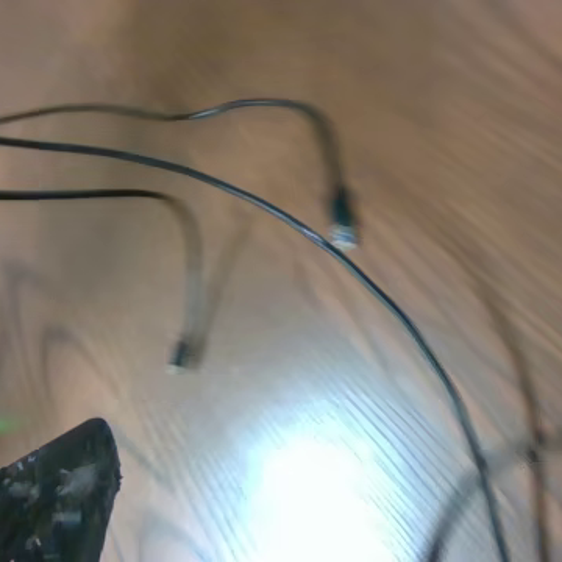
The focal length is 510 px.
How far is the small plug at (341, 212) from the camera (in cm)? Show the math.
Real span ≈ 4.5 cm
Endpoints: (339, 188), (345, 250)
Span in pixels = √((345 - 339)² + (250 - 188)²) = 62 px
Distance = focal length × real span / span in pixels = 510 × 4.5 / 62 = 37.0 cm
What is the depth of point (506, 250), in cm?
29.7
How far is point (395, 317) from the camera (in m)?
0.322
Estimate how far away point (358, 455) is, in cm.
31.8
